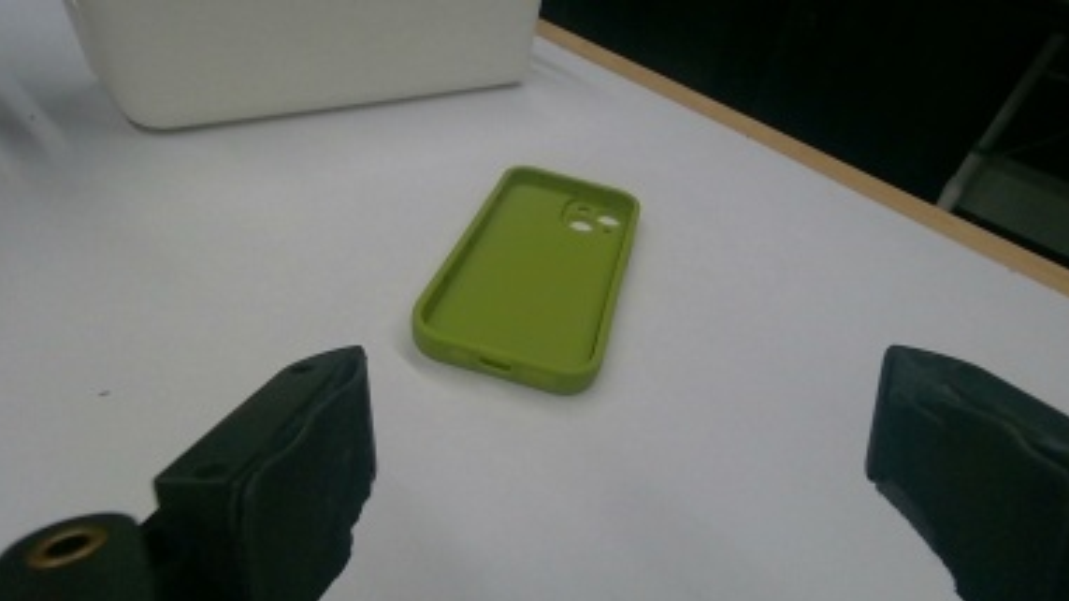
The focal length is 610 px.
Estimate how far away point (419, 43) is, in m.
0.379
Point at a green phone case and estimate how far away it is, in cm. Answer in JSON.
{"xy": [514, 307], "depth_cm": 26.1}
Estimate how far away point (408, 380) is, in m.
0.224
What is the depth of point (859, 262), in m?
0.351
